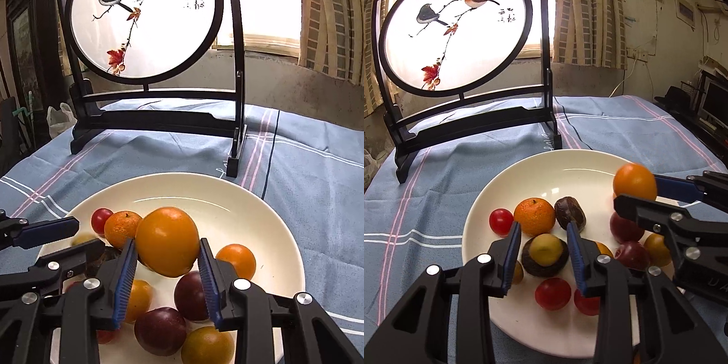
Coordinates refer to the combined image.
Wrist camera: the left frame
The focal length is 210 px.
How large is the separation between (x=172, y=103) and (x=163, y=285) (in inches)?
19.21

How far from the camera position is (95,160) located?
1.221ft

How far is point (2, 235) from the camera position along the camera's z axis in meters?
0.107

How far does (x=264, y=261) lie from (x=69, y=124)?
1.194 m

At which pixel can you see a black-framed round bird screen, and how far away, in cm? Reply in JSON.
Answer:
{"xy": [146, 17], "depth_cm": 27.1}

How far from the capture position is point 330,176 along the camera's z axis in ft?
0.953

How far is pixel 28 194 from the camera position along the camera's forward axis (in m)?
0.310

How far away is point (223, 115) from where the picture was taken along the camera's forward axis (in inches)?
18.75

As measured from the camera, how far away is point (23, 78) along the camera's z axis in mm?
1205

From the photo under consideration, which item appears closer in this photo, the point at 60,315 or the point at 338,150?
the point at 60,315

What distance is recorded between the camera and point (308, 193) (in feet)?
0.873

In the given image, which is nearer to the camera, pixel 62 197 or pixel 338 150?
pixel 62 197

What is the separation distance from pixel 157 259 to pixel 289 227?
0.188 m

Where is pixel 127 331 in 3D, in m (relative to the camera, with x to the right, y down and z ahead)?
(-0.044, 0.127, 0.144)

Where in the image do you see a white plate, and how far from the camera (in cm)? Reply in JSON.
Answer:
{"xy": [277, 228], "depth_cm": 18.9}

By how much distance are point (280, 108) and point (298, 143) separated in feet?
2.060

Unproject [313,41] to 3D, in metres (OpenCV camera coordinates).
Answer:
(0.504, -0.526, 0.552)

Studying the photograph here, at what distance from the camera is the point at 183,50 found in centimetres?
29.7

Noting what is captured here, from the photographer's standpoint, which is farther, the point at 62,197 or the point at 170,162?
the point at 170,162
